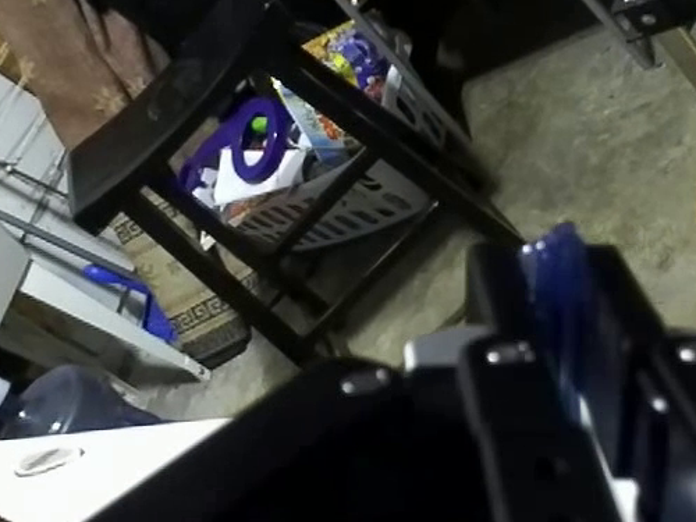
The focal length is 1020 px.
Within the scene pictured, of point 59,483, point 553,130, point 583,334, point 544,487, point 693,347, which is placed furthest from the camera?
point 553,130

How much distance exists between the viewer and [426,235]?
2.37 meters

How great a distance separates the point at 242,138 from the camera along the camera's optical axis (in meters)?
2.62

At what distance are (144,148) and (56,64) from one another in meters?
1.02

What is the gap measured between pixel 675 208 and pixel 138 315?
1.80m

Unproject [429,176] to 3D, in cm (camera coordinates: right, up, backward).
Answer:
(15.3, 16.1, -191.0)

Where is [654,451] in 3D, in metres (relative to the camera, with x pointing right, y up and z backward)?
(0.039, -0.024, -0.130)

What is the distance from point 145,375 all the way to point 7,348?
50.2 cm

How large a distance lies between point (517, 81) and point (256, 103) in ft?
2.20

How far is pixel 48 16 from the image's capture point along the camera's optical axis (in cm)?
272.6

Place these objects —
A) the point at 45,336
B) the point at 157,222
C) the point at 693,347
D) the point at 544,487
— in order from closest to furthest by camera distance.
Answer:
the point at 544,487 < the point at 693,347 < the point at 157,222 < the point at 45,336

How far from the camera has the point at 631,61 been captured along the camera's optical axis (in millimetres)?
2155

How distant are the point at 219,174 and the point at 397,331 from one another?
69.5 centimetres

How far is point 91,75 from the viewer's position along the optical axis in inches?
106.11

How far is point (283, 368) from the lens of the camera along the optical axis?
2.59 meters

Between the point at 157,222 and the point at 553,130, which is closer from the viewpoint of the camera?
the point at 157,222

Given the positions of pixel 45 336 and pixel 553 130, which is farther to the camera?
pixel 45 336

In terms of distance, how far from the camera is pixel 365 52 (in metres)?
2.41

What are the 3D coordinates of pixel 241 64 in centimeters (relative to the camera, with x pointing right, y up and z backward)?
(-18.2, 33.6, -172.8)

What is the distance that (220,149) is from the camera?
269.5 cm

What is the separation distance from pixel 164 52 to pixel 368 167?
877 millimetres

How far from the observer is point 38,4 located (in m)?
2.73

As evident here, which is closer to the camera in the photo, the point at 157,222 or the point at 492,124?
the point at 157,222
